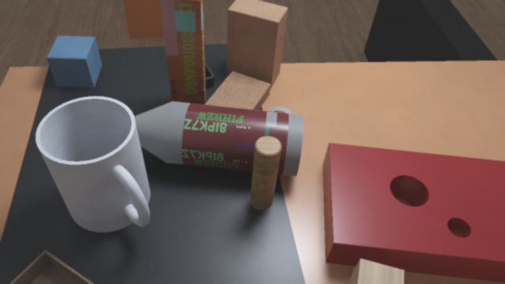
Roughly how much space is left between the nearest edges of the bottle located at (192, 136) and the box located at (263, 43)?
~9.5 cm
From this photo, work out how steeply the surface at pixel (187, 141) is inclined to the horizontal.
~56 deg
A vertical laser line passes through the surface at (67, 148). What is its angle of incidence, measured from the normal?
~90 deg
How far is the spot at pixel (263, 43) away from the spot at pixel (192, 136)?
~16.8 cm
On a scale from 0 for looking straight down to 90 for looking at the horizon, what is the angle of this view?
~43 deg
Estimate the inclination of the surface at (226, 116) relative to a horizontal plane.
~0 deg
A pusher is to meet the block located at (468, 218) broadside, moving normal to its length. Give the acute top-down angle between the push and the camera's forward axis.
~5 deg
